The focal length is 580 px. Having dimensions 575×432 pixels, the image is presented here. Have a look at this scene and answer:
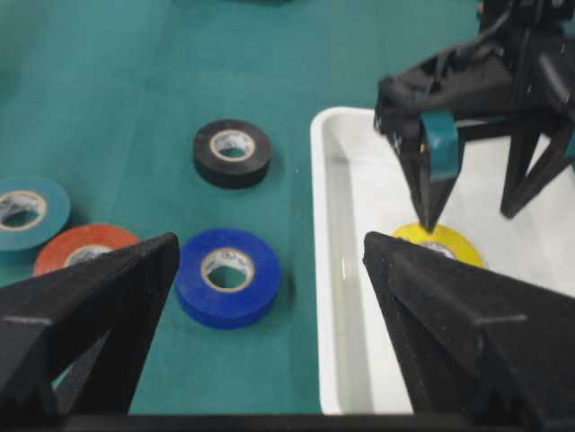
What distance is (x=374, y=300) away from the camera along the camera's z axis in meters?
0.422

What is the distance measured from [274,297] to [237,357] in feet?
0.159

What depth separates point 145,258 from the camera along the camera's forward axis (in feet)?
0.422

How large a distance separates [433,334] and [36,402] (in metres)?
0.067

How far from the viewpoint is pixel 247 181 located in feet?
1.543

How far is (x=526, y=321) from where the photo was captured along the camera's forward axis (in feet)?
0.281

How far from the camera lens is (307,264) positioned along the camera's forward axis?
0.436 meters

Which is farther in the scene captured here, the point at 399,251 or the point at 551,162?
the point at 551,162

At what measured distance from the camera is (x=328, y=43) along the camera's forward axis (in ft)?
2.059

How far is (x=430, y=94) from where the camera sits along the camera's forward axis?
1.051 feet

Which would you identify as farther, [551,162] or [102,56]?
[102,56]

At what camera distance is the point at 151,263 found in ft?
0.434

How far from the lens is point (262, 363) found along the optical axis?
1.247 feet

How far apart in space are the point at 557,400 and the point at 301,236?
14.80 inches

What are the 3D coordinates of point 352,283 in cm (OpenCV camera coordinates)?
(4.9, 4.4, 42.8)

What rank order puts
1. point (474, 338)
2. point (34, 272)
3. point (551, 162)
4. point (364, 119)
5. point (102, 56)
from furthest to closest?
point (102, 56) > point (364, 119) > point (34, 272) > point (551, 162) > point (474, 338)

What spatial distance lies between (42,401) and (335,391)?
261 mm

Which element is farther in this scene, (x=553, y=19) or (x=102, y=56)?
(x=102, y=56)

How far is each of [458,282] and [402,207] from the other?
1.271 ft

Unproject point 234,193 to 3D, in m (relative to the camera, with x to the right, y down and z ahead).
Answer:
(-0.042, -0.025, 0.472)

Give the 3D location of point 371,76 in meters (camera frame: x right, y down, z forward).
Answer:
(0.088, -0.151, 0.600)

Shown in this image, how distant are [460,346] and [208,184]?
15.56 inches

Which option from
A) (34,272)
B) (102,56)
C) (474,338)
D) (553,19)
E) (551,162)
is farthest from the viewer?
(102,56)
